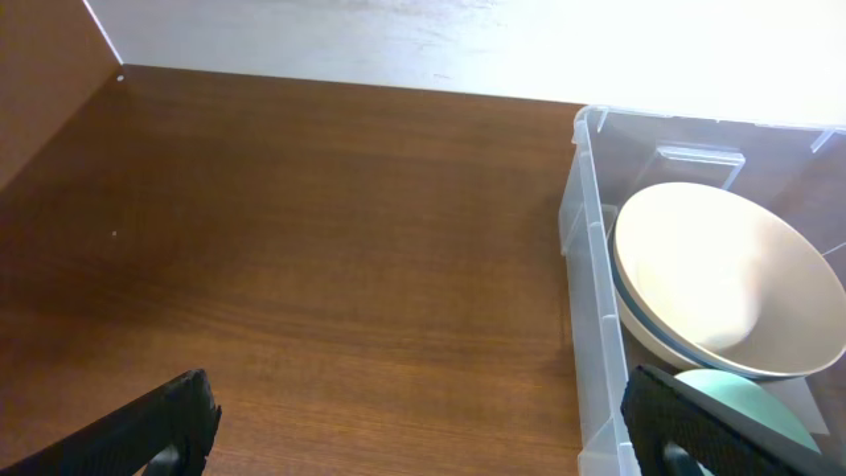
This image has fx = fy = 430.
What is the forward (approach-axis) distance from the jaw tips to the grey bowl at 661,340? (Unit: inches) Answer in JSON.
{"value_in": 8.5}
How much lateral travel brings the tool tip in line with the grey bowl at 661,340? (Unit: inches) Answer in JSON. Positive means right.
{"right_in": 7.9}
